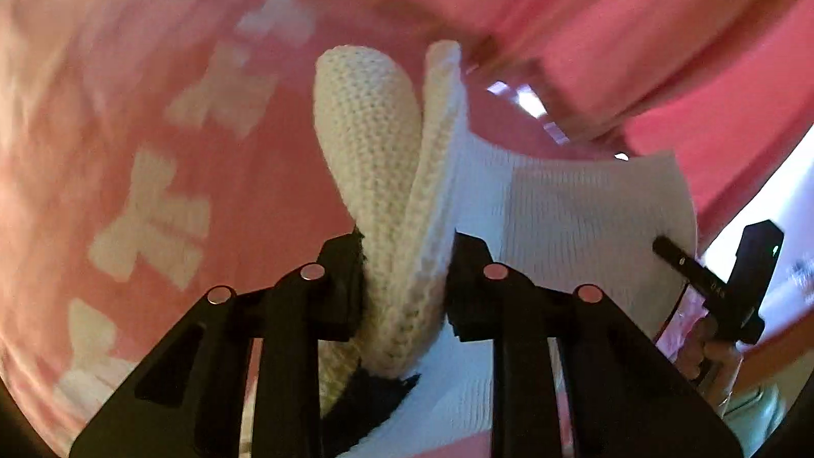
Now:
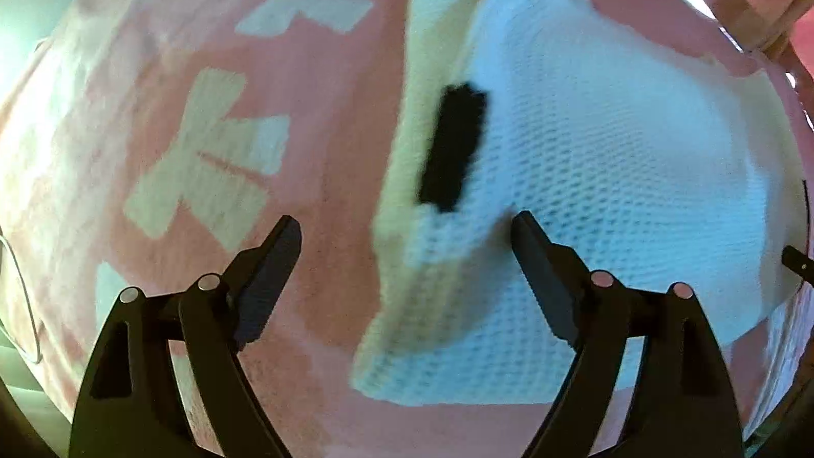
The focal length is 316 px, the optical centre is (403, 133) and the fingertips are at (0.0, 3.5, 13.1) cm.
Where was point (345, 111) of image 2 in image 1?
[245, 199]
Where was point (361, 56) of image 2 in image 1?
[254, 156]
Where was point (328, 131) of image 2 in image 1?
[236, 213]
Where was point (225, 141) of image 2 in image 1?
[167, 212]
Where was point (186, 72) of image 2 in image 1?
[127, 145]
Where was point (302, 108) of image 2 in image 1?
[219, 194]
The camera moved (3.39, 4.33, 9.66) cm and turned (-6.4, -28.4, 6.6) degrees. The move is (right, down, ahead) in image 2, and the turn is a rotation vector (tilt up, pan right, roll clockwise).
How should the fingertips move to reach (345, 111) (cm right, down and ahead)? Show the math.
Same point in image 1: (245, 199)
Lens distortion: too large to triangulate
Depth ≈ 16.1 cm
Right of the camera = (x − centre x) × depth ÷ focal length = (345 − 403) × 16.1 ÷ 316 = -3.0 cm
Down from the camera = (y − centre y) × depth ÷ focal length = (111 − 133) × 16.1 ÷ 316 = -1.1 cm
From the fingertips = (right, down, depth) − fingertips = (-3.0, -1.1, 16.1) − (0.0, 3.5, 13.1) = (-3.0, -4.6, 3.0) cm
If I closed now, would that point be between the fingertips? no
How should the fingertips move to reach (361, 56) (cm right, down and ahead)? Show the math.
Same point in image 1: (254, 156)
Lens distortion: too large to triangulate
Depth ≈ 18.3 cm
Right of the camera ≈ -2.5 cm
Down from the camera ≈ -4.6 cm
From the fingertips = (right, down, depth) − fingertips = (-2.5, -4.6, 18.3) − (0.0, 3.5, 13.1) = (-2.5, -8.1, 5.2) cm
If I closed now, would that point be between the fingertips? no
